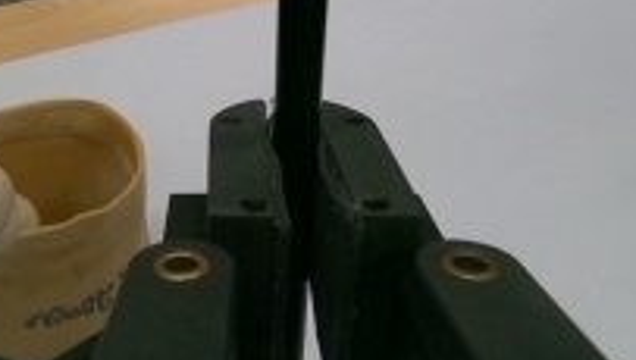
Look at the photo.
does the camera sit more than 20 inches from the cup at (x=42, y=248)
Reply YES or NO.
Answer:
NO
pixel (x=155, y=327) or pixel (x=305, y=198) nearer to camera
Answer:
Pretty sure it's pixel (x=155, y=327).
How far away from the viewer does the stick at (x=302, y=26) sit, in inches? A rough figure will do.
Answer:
The camera is 3 inches from the stick at (x=302, y=26).
